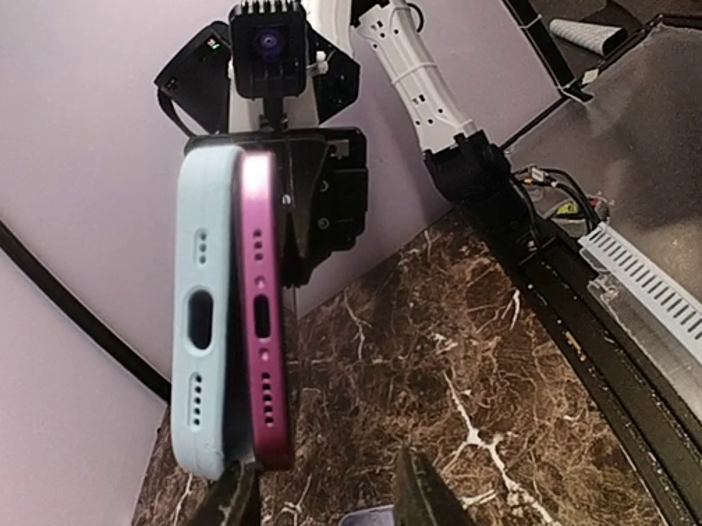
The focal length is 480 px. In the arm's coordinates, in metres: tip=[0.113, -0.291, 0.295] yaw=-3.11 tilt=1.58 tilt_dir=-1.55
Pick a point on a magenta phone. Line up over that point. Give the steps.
Magenta phone: at (261, 265)
Going straight down, the gripper lands at: (327, 477)
Offset right in the image ≈ 0.018 m (measured parallel to the ground, though from here the point appears left of the landing spot)
Offset up in the image ≈ 0.014 m
Image right, in the arm's axes = (cos(yaw), sin(yaw)) = (cos(-3.11), sin(-3.11)) = (-1.000, -0.032)
Image up, in the arm's axes = (-sin(yaw), cos(yaw)) = (0.032, -1.000)
Move = offset right × image right + offset up × image up = 0.018 × (-1.000, -0.032) + 0.014 × (0.032, -1.000) = (-0.018, -0.015) m
Target = tip + move = (0.113, -0.291) + (-0.018, -0.015) = (0.095, -0.306) m
Length of the move = √((-0.018)² + (-0.015)²) = 0.023 m
Lined up before moving (within 0.02 m)? 0.023 ≥ 0.02, so no
